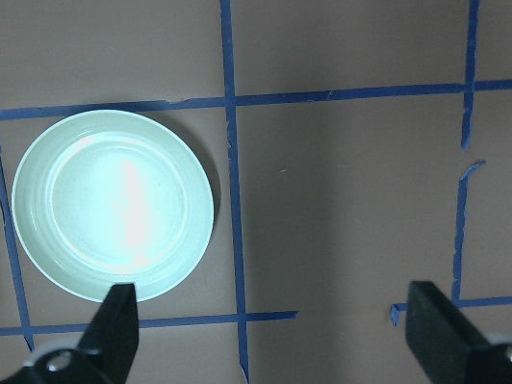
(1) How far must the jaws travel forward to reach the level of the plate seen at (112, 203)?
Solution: Around 11.7 inches.
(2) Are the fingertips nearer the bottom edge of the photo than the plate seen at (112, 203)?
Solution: Yes.
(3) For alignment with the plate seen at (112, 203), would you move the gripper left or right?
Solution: Left.
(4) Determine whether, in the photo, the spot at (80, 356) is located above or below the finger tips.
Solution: Below.
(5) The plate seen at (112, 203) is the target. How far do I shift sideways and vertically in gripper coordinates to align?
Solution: 5.8 inches left / 1.7 inches down.
